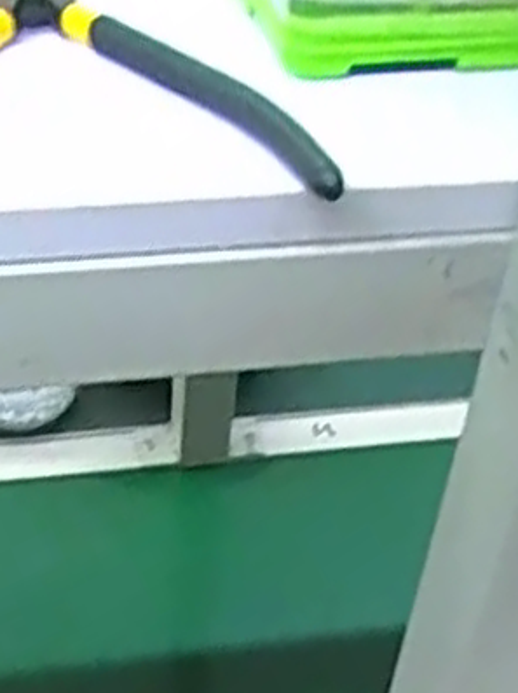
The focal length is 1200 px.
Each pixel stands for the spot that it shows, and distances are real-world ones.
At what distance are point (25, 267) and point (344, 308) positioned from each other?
8.7 centimetres

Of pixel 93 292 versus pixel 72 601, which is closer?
pixel 93 292

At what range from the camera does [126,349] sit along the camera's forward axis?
321 millimetres

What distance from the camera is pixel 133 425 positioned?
954 mm

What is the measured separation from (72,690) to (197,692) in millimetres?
82

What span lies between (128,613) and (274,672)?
0.251 meters

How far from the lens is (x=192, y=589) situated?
1.004 meters

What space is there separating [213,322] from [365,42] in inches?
3.60

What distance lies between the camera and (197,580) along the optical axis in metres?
1.001

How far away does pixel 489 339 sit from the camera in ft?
1.124

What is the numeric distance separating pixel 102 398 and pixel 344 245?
645 millimetres

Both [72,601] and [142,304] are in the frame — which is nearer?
[142,304]

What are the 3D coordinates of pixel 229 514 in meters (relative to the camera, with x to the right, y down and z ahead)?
(-0.025, 0.138, 0.975)

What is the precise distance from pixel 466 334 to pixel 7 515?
0.644 meters

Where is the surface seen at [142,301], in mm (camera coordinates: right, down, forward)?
(-30, -12, 312)

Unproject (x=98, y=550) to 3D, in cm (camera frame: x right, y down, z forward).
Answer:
(-13.0, 16.6, 96.0)

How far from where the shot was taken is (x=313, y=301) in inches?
12.80

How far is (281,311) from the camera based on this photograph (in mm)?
325

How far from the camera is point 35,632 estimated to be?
0.981 meters

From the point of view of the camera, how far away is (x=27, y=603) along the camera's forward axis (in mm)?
965
